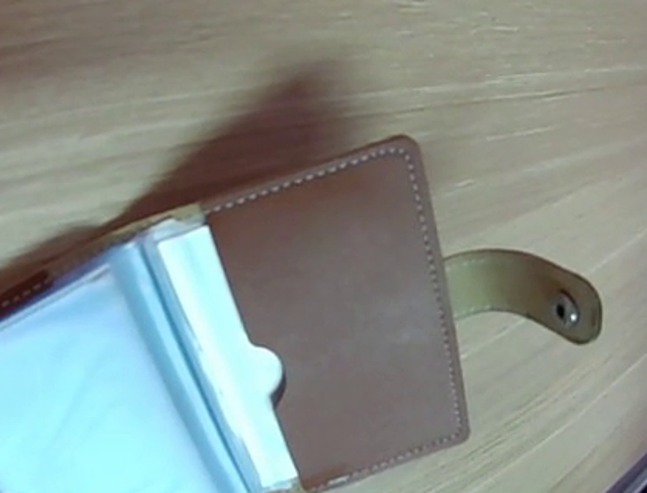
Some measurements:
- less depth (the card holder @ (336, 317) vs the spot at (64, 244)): spot at (64, 244)
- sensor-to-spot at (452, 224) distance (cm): 24
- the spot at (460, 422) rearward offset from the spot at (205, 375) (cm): 3
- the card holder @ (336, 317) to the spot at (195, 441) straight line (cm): 5
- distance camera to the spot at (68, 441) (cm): 15
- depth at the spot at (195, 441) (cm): 17
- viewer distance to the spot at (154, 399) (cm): 16
